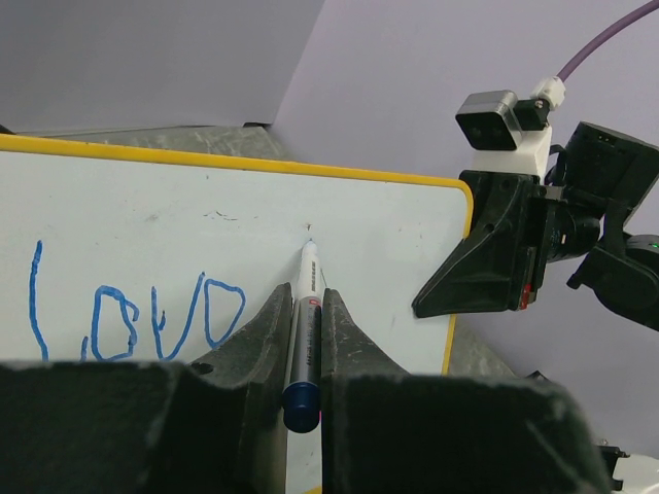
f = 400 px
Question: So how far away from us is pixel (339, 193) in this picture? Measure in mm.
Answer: Approximately 228 mm.

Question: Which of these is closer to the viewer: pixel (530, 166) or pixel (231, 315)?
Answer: Pixel (231, 315).

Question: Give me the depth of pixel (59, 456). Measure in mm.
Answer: Approximately 31 mm.

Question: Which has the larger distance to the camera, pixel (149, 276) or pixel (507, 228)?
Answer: Pixel (507, 228).

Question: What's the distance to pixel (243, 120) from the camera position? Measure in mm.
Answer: Approximately 825 mm.

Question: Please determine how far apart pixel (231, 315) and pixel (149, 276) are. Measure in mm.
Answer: Approximately 45 mm.

